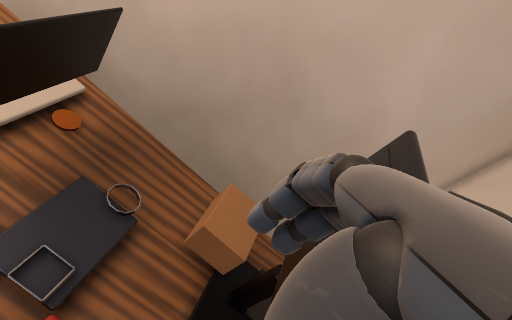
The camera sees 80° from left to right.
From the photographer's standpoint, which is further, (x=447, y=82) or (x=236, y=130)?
(x=236, y=130)

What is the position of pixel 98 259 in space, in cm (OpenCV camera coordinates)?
(-29.2, 18.4, 57.1)

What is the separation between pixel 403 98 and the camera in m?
0.85

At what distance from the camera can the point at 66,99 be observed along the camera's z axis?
764 millimetres

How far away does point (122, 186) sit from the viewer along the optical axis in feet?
2.23

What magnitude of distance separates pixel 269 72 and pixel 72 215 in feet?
2.09

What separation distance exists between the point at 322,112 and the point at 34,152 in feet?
2.43

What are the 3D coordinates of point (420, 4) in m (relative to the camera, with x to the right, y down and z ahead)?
(0.390, -0.369, 0.730)

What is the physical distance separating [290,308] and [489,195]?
93.1cm

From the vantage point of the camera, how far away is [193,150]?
3.859ft

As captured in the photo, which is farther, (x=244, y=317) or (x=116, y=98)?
(x=116, y=98)

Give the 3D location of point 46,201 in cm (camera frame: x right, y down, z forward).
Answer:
(-39.0, 7.7, 57.4)

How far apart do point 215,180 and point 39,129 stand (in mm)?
643

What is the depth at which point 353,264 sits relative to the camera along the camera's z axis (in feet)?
0.22

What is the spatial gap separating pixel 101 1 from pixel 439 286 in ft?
3.92

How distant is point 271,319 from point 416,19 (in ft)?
2.83

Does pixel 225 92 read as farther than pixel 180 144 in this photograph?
No

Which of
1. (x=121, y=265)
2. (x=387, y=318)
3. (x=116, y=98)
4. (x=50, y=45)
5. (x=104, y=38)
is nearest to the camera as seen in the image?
(x=387, y=318)

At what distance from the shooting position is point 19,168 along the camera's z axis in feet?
1.99

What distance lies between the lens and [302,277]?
2.92 inches

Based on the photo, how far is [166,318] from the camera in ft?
2.02

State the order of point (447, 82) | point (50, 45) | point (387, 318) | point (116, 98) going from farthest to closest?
1. point (116, 98)
2. point (447, 82)
3. point (50, 45)
4. point (387, 318)

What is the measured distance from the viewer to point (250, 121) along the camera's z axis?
1.03 metres
